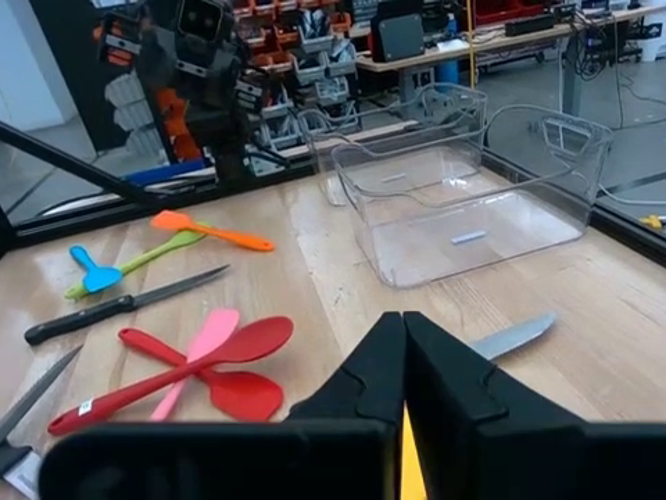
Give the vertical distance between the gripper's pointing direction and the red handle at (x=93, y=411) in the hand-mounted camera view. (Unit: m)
down by 0.179 m
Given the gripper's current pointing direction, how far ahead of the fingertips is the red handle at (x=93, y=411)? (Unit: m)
0.181 m
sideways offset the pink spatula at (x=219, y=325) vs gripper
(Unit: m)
left by 0.135 m
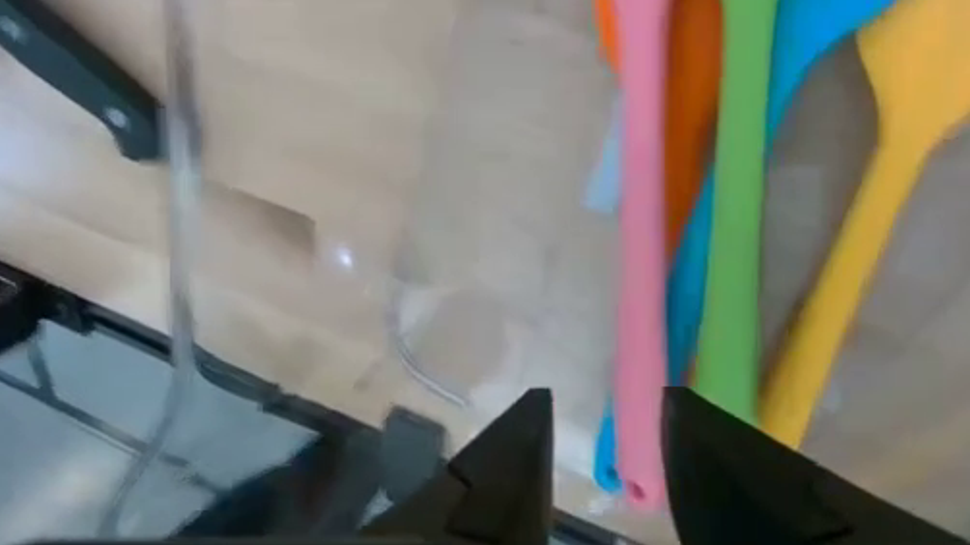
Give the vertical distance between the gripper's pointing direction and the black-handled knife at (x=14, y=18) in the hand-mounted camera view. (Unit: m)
up by 0.072 m
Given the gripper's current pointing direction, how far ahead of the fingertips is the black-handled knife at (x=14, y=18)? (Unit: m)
0.121 m
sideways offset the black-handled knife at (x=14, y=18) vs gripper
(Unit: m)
left by 0.180 m
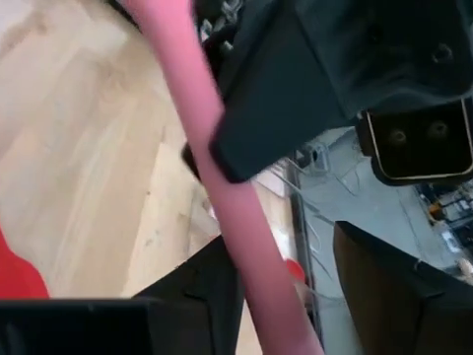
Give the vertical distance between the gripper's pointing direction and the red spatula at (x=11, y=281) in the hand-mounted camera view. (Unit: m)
down by 0.102 m
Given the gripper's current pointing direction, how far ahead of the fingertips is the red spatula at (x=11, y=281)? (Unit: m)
0.102 m
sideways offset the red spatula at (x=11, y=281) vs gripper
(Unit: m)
left by 0.200 m
